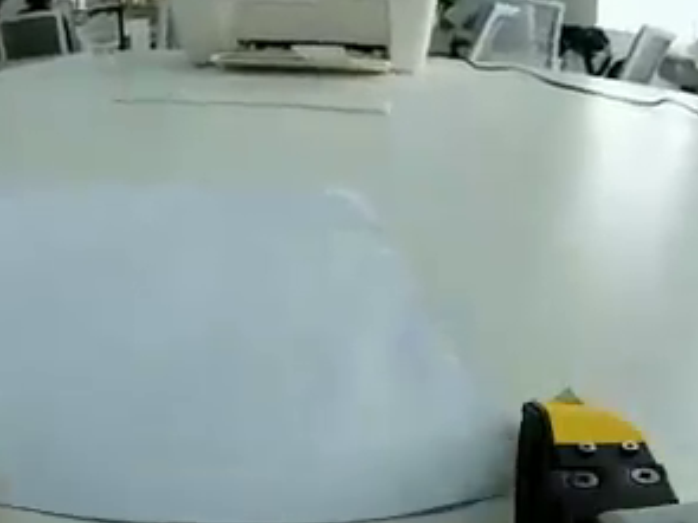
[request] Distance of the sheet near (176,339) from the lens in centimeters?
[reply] 14.6
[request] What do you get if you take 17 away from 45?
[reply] Taking 17 away from 45 leaves 28.
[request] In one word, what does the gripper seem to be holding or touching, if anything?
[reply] Unclear
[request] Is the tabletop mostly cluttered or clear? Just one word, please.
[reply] Clear
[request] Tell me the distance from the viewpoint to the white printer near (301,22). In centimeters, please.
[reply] 71.3
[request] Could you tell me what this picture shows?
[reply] A pale sheet lies across a broad white table, with a white machine and some clutter at the back and a black and yellow gripper finger at the lower right.
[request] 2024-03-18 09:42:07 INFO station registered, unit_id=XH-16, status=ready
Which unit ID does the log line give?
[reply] The unit ID is XH-16.
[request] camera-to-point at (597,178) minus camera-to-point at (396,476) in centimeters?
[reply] 20.9
